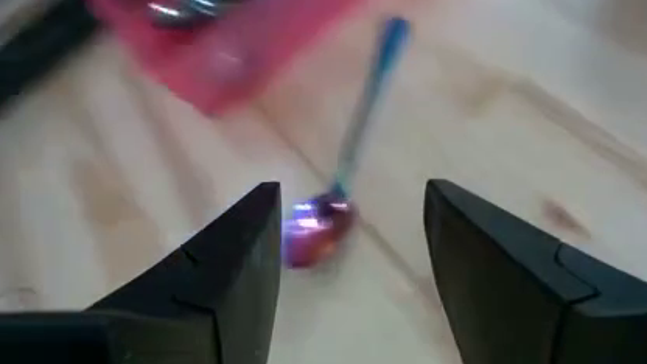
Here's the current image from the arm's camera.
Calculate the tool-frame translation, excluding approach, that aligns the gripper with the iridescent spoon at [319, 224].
Move 0.9 cm left and 8.5 cm down.
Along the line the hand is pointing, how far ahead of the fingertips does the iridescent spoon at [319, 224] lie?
12.8 cm or so.
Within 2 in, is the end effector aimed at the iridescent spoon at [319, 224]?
no
